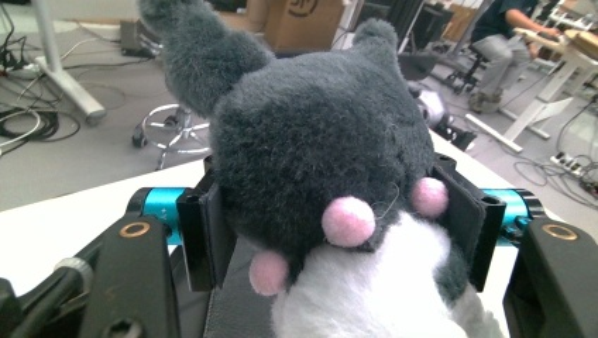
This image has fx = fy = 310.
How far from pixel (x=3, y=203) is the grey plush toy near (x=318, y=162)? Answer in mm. 1203 millimetres.
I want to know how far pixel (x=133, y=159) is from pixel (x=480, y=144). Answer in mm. 2302 millimetres.
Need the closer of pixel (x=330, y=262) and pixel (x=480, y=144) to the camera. Pixel (x=330, y=262).
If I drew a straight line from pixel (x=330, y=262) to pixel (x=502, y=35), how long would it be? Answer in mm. 3399 millimetres.
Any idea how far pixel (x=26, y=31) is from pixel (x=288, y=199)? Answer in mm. 2124 millimetres.
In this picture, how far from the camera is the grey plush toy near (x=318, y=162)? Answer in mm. 76 millimetres.
